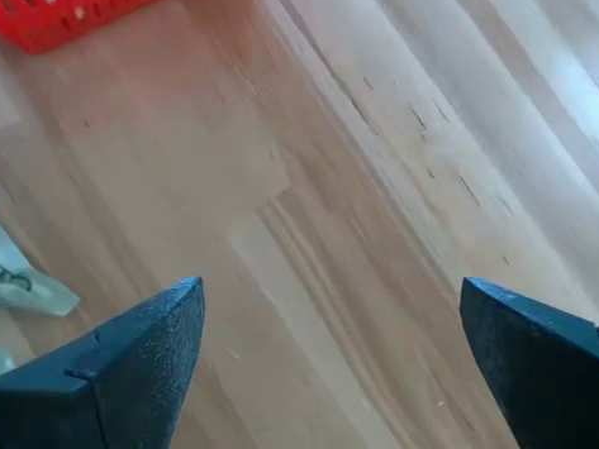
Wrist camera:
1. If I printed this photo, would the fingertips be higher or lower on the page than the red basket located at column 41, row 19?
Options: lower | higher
lower
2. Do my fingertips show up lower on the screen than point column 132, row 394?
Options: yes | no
no
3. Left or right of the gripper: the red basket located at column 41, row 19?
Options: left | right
left
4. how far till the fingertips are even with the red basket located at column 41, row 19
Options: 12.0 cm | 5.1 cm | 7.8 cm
7.8 cm
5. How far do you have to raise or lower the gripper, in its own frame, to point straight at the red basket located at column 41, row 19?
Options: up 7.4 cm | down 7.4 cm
up 7.4 cm
